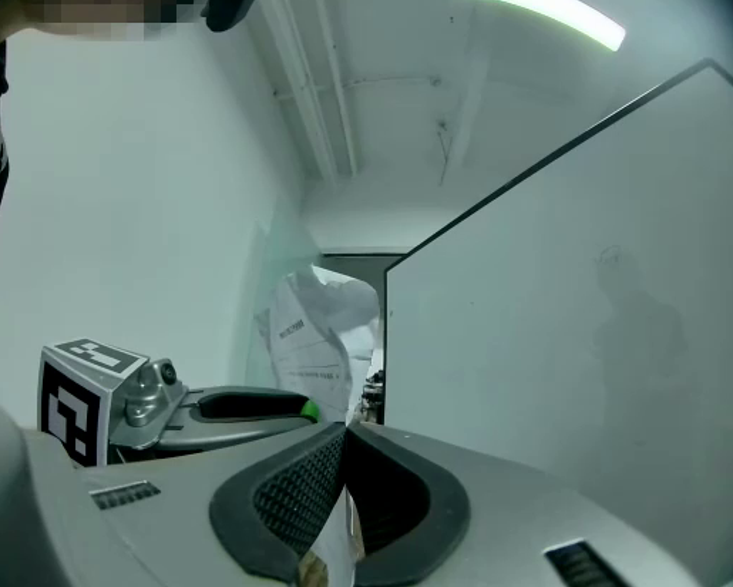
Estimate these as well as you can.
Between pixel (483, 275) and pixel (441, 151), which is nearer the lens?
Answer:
Pretty sure it's pixel (483, 275).
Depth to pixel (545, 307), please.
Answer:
I'd say 37 centimetres.
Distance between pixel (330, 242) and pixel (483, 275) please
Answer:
approx 184 centimetres
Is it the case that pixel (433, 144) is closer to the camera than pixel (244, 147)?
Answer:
Nope.
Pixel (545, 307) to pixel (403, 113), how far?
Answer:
266 centimetres
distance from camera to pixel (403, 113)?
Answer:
Estimated at 206 centimetres.
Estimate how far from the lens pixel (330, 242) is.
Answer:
Estimated at 218 centimetres.
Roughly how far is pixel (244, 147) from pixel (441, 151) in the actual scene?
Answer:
Around 231 centimetres.
